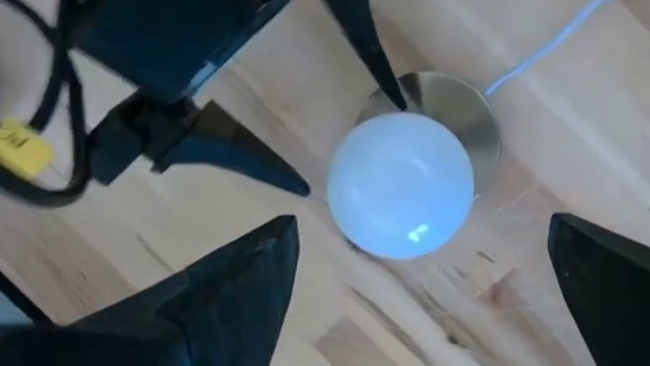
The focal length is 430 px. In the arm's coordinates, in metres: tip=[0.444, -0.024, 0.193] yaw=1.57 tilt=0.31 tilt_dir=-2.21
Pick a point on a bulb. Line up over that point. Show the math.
Bulb: at (400, 183)
Where the gripper would land: (454, 187)
Gap right in the image ≈ -0.020 m
Gap up in the image ≈ 0.001 m
Image right, in the arm's axes = (cos(yaw), sin(yaw)) = (cos(1.57), sin(1.57)) = (0.001, 1.000)
Image up, in the arm's axes = (-sin(yaw), cos(yaw)) = (-1.000, 0.001)
Move = gap right × image right + gap up × image up = -0.020 × (0.001, 1.000) + 0.001 × (-1.000, 0.001) = (-0.001, -0.020) m
Goal = tip + move = (0.444, -0.024) + (-0.001, -0.020) = (0.443, -0.044) m
Distance to move = √((-0.001)² + (-0.020)²) = 0.02002 m
Lined up before moving (within 0.02 m)? 0.02002 ≥ 0.02, so no
